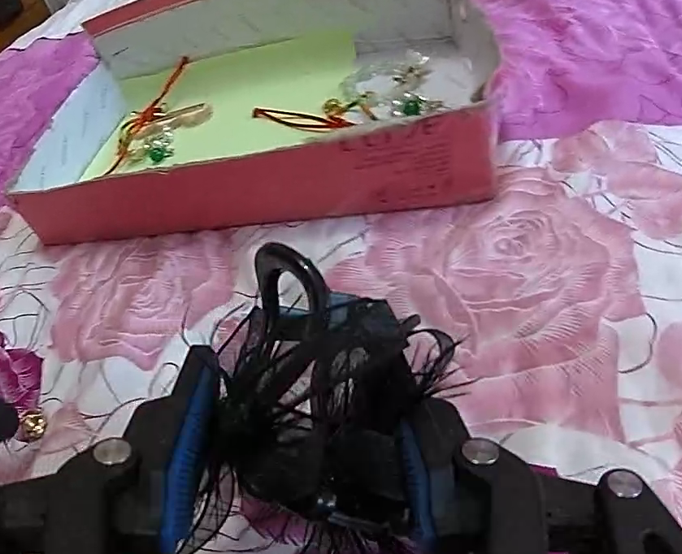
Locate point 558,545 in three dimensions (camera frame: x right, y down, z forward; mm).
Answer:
(36, 45, 68)

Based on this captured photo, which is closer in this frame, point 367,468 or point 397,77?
point 367,468

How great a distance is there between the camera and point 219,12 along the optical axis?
0.306 metres

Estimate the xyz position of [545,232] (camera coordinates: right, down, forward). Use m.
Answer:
(0.086, -0.017, 0.196)

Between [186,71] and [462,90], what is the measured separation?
208mm

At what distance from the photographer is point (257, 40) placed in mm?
327

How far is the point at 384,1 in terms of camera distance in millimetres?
292

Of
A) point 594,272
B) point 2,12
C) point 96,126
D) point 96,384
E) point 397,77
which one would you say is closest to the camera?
point 594,272

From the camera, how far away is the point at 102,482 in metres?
0.066

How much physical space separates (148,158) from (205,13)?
113 millimetres

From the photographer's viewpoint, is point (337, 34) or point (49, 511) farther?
point (337, 34)

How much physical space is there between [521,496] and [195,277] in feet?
0.637

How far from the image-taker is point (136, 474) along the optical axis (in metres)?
0.072

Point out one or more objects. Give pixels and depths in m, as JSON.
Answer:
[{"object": "black feathered clip", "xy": [332, 400], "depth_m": 0.100}]

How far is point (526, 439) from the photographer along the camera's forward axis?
0.145 metres

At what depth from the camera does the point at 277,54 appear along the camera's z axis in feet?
1.082

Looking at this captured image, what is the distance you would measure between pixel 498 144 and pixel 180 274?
172mm

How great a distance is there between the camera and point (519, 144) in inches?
9.20
